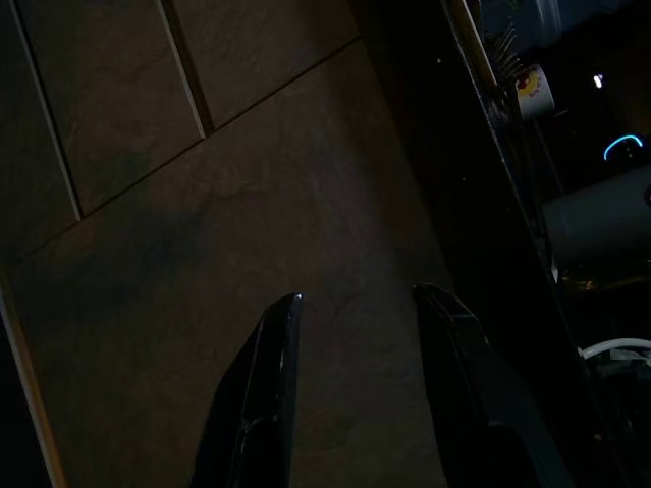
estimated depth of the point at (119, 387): 53.5 centimetres
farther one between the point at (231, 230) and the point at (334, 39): the point at (231, 230)
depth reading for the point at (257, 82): 41.2 centimetres
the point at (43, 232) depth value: 61.1 centimetres
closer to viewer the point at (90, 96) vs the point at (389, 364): the point at (389, 364)
